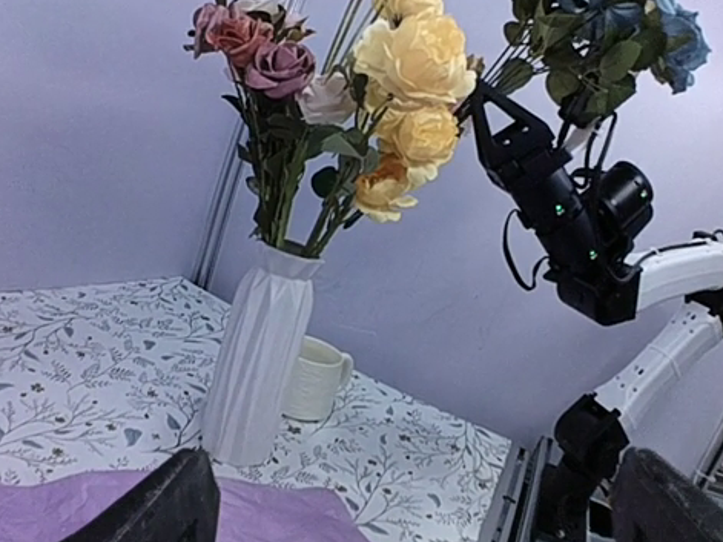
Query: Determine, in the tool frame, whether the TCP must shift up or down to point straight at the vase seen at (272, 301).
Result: Down.
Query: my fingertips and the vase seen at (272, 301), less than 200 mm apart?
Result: No.
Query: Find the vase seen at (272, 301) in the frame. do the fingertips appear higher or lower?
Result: Lower.
